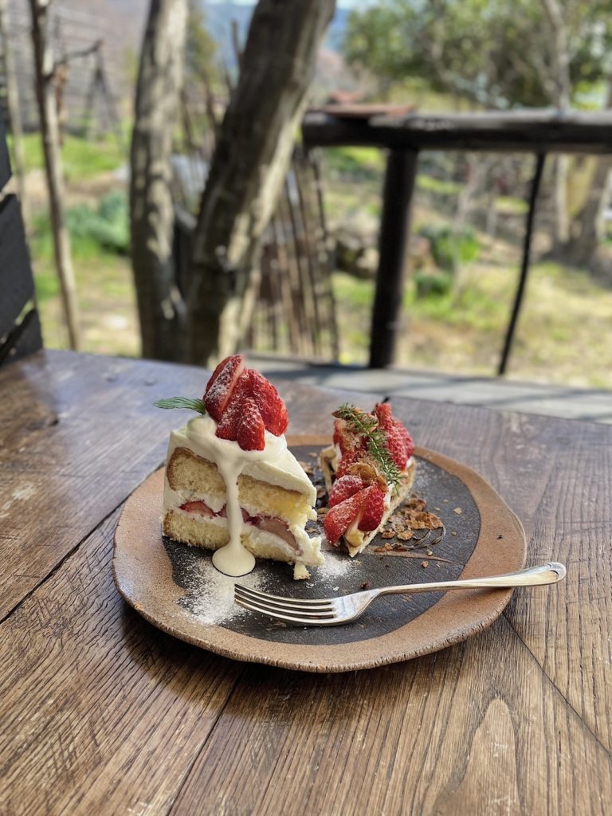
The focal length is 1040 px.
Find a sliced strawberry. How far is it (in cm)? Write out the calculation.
Position in the image: (234, 409)
Edge pixels: (224, 438), (247, 370)
Span in the image = √((247 − 224)² + (438 − 370)²) = 72 px
Real span ≈ 4.1 cm
Depth = focal length × real span / span in the image = 1040 × 4.1 / 72 = 59.2 cm
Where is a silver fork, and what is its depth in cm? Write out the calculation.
Position in the image: (364, 598)
Edge pixels: (237, 603), (565, 574)
Span in the image = √((565 − 237)² + (603 − 574)²) = 329 px
Real span ≈ 17.4 cm
Depth = focal length × real span / span in the image = 1040 × 17.4 / 329 = 55.0 cm
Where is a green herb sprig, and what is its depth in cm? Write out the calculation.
Position in the image: (372, 439)
Edge pixels: (346, 403), (399, 480)
Span in the image = √((399 − 346)² + (480 − 403)²) = 93 px
Real span ≈ 5.7 cm
Depth = focal length × real span / span in the image = 1040 × 5.7 / 93 = 63.7 cm
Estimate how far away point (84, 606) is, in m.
0.56
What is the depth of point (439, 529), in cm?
62.0
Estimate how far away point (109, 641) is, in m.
0.54
